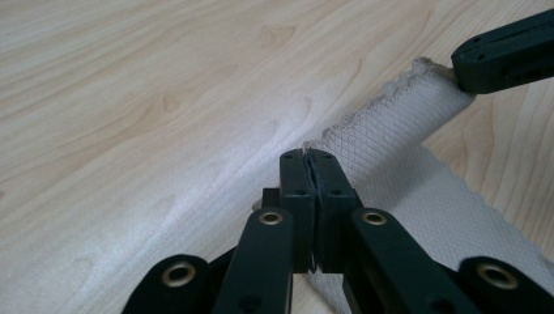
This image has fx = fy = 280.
measured depth of the point at (216, 69) (centimeters): 21
the point at (505, 38) camera depth (centimeters): 12
viewer distance to the point at (124, 295) (centimeters): 14
the point at (124, 295) to the point at (505, 38) dist (centimeters): 22
